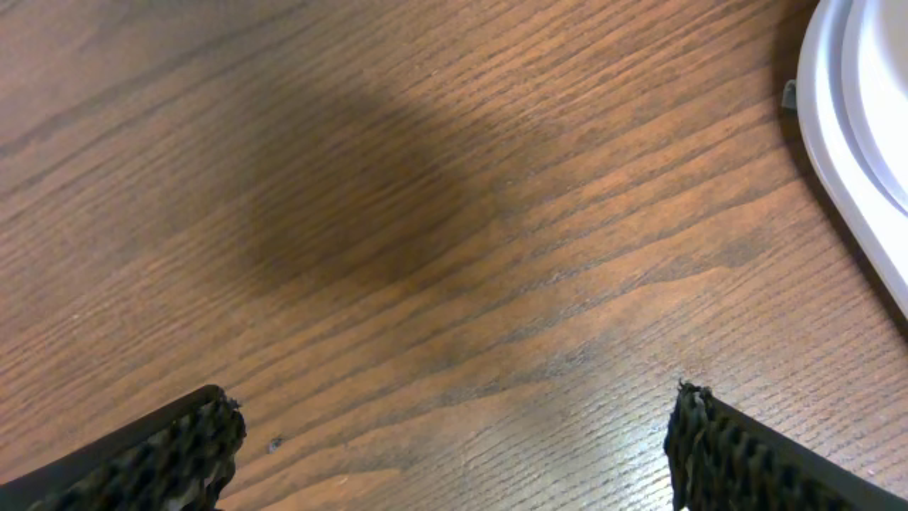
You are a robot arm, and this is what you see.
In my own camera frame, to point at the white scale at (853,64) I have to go up.
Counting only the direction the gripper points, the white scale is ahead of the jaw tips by 10.3 centimeters.
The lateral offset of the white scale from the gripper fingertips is 14.0 centimeters right.
